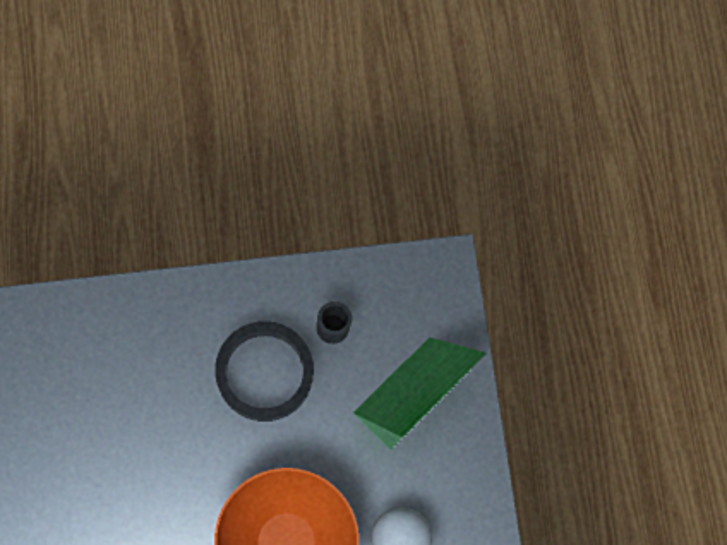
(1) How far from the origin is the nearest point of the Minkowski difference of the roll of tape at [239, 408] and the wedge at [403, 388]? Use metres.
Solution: 0.05
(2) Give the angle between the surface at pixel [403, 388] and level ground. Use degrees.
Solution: 65
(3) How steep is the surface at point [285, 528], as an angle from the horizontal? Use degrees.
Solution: 0
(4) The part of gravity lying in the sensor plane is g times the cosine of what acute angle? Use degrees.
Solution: 74
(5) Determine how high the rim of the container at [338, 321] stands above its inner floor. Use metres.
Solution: 0.04
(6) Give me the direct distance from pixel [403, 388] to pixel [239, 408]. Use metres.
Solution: 0.16
